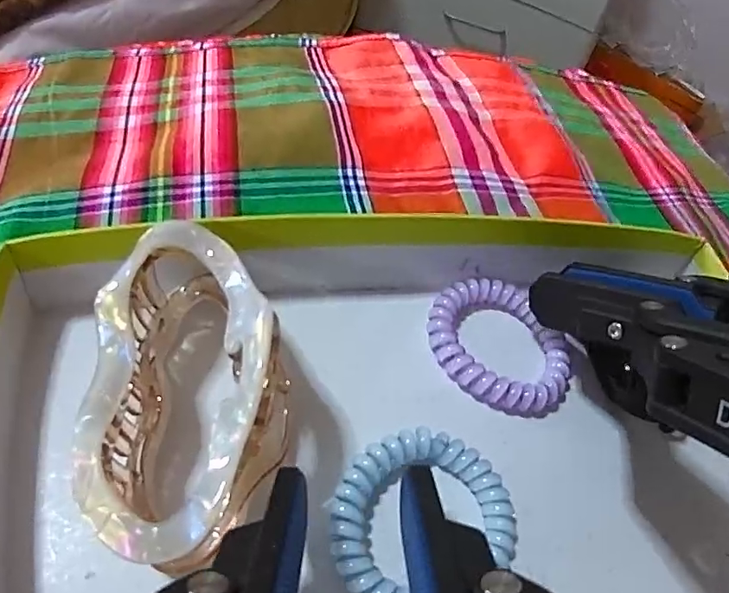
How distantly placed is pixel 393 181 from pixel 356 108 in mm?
50

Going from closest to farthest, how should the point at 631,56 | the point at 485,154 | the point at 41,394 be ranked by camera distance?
the point at 41,394 < the point at 485,154 < the point at 631,56

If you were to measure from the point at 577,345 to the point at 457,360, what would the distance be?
55 millimetres

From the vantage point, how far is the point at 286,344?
16.8cm

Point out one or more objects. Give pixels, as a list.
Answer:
- blue coil tie (450, 470)

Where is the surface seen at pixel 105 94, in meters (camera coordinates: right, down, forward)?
(-0.129, -0.104, 0.232)

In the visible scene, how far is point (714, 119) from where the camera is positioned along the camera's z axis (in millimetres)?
1013

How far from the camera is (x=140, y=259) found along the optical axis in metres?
0.131

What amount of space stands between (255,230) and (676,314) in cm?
12.4

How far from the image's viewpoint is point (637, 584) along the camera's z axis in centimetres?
13.8

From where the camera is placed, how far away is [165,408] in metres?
0.141

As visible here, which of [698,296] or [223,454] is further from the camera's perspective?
[698,296]

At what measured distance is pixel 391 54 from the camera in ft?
0.935

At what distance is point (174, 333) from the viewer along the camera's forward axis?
0.505ft

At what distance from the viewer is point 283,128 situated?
0.226 metres

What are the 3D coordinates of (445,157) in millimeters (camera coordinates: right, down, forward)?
(38, -65, 240)

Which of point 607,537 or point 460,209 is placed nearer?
point 607,537

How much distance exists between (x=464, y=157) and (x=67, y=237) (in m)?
0.177
